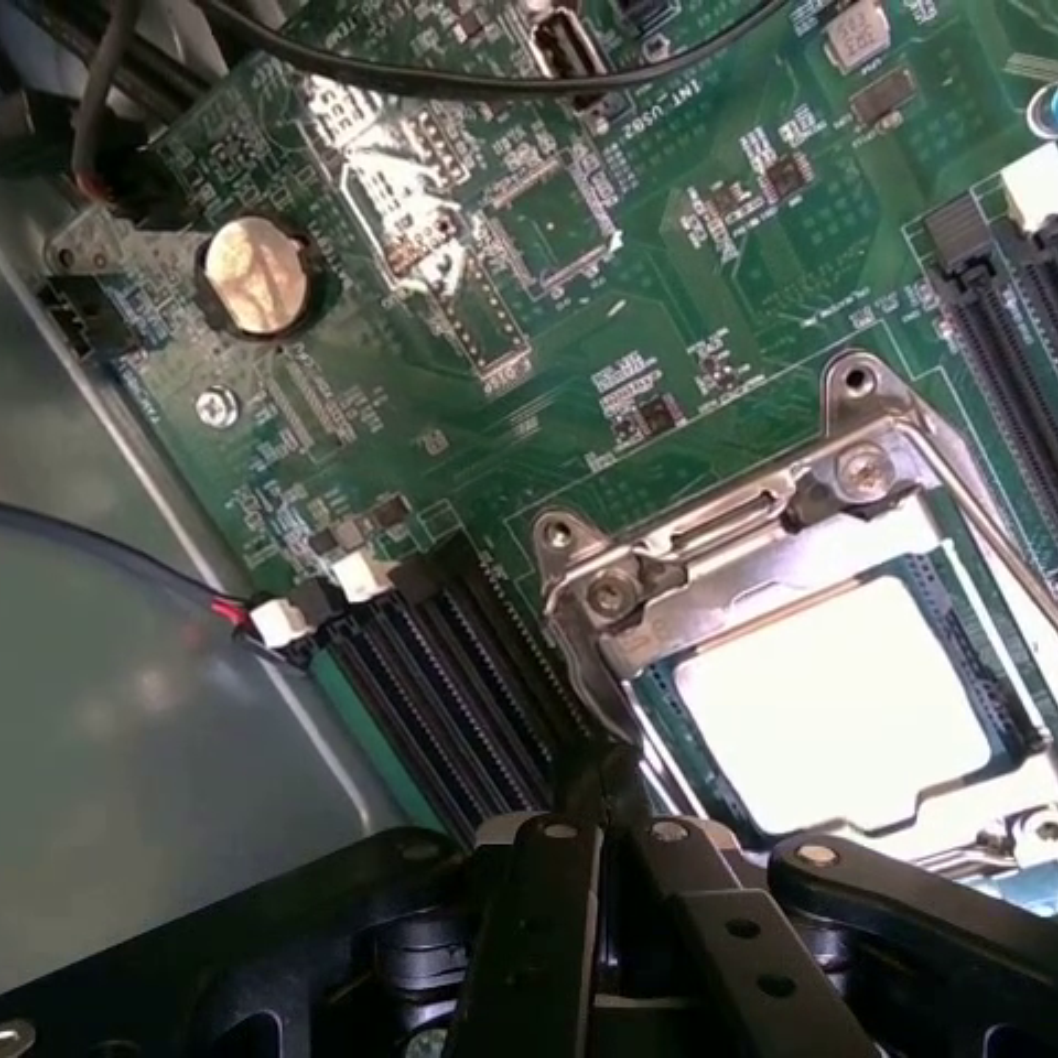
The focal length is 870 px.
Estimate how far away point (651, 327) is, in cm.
14.3
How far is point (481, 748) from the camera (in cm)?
17.6
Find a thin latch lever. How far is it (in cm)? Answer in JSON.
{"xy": [1041, 594], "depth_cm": 12.5}
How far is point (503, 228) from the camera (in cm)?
14.5
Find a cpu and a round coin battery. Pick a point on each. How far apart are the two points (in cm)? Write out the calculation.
Cpu: pixel (832, 710), depth ≈ 14.8 cm
Round coin battery: pixel (261, 276), depth ≈ 15.2 cm
Difference in the image plane ≈ 12.5 cm
Depth difference = 15.2 − 14.8 = 0.4 cm
Total distance = √(difference in the image plane² + depth difference²) = √(12.5² + 0.4²) = 12.5 cm
